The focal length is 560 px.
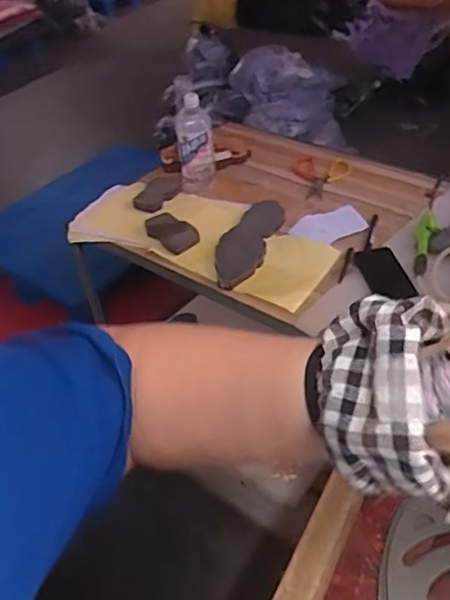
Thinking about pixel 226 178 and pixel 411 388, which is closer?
pixel 411 388

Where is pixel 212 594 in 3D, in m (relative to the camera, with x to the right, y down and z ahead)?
(-0.027, 0.644, 1.243)

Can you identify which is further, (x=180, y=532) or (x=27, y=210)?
(x=27, y=210)

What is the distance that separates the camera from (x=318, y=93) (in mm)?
2564

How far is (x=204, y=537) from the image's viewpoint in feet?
4.236

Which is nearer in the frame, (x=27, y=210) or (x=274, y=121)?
(x=27, y=210)

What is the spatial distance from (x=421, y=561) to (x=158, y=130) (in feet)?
7.443

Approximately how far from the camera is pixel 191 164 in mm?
1281

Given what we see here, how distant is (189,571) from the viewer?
1264 millimetres

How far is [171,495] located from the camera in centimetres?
130.7

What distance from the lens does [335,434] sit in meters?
0.233

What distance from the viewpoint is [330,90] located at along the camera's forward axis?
258.2 cm

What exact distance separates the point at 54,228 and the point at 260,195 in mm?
872

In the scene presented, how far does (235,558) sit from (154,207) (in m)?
0.809

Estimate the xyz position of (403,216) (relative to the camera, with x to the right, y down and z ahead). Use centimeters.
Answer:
(37.8, -17.7, 118.3)

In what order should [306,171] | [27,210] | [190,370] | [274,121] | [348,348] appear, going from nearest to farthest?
1. [348,348]
2. [190,370]
3. [306,171]
4. [27,210]
5. [274,121]

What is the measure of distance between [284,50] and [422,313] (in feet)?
8.480

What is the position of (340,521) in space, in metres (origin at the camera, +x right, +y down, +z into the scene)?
(0.099, 0.188, 0.482)

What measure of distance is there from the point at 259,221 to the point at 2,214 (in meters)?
1.038

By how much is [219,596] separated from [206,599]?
2.9 centimetres

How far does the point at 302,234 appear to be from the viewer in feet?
3.919

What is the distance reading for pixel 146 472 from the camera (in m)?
1.285

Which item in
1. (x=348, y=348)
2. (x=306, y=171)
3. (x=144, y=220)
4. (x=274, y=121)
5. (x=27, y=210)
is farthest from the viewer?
(x=274, y=121)
